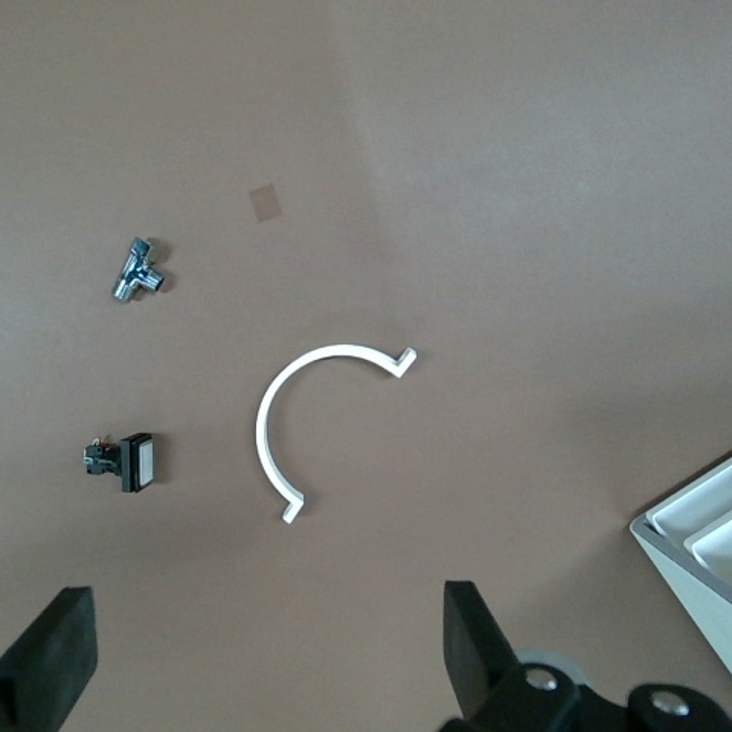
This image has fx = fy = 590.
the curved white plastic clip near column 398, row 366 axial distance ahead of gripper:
0.378 meters
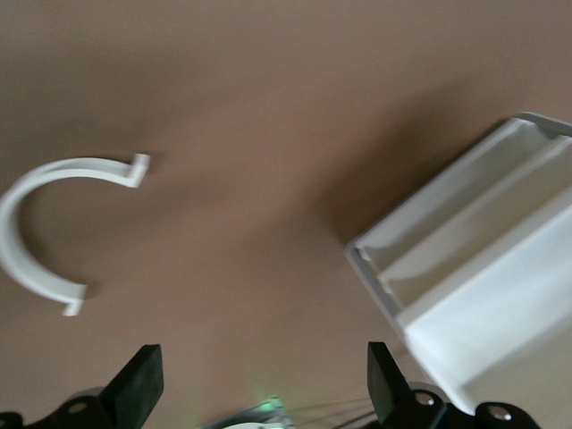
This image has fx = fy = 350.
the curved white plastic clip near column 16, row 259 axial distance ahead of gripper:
0.168 meters
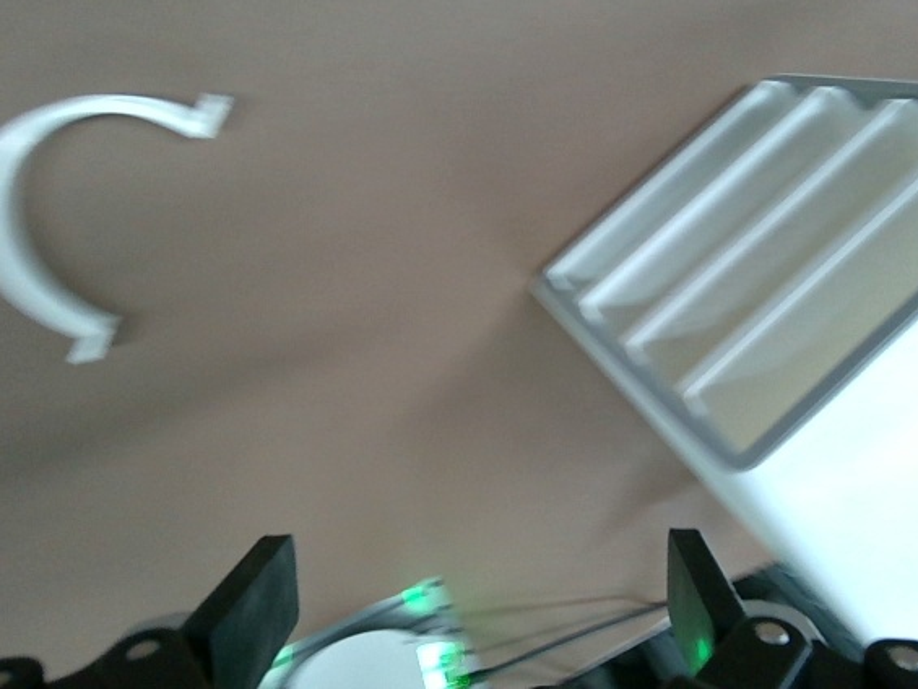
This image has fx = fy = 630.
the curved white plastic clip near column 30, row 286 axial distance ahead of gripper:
0.235 meters
